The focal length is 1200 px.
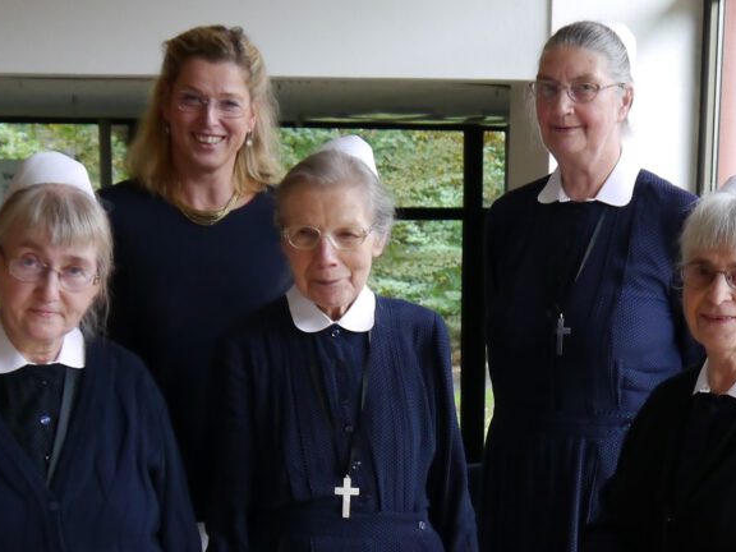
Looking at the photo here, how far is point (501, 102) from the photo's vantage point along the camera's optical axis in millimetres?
5326

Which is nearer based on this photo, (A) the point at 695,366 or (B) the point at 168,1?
(A) the point at 695,366

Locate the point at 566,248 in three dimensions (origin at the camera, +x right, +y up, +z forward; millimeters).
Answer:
(461, 64, 2782)

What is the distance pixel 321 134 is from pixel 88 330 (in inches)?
153

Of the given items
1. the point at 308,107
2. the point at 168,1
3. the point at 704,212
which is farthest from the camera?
the point at 308,107

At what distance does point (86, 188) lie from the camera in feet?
7.64

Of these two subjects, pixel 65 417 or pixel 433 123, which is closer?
pixel 65 417

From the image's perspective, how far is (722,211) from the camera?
6.89 feet

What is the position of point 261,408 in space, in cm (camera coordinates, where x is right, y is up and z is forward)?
(-21, -26, 235)

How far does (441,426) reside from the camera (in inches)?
95.4

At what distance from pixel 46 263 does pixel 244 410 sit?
473 mm

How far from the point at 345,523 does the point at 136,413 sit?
1.49ft

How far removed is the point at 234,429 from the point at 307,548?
268mm

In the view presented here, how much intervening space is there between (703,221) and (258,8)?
2.98 m

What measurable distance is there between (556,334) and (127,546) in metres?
1.07

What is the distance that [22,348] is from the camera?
7.40 feet

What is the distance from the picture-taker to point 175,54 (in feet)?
8.97

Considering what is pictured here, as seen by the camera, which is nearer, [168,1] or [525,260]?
[525,260]

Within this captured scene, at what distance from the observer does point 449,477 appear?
242cm

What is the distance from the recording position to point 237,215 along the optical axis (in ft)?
8.99

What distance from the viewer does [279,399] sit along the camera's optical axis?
2358mm

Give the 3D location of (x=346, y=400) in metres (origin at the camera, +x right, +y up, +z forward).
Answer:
(-0.04, -0.25, 2.37)

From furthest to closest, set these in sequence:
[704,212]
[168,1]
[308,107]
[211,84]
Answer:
[308,107], [168,1], [211,84], [704,212]
